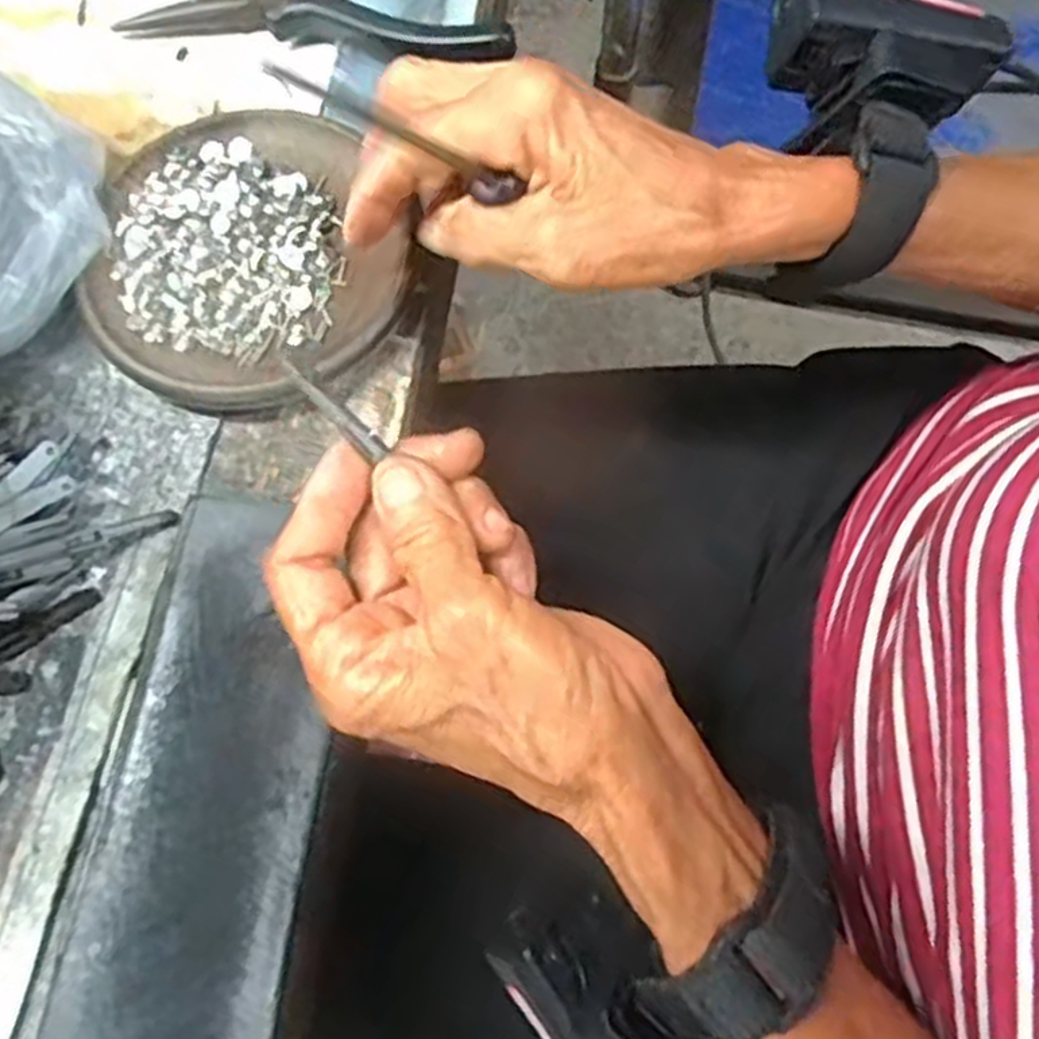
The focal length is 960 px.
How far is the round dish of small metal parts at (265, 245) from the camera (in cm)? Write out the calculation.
Edge pixels: (79, 277), (413, 275)
Real size ≈ 11.5 cm
Apparent size = sqrt((413 - 79)^2 + (277 - 275)^2) = 334 px
Depth = focal length * real size / apparent size = 960 * 11.5 / 334 = 33.1 cm
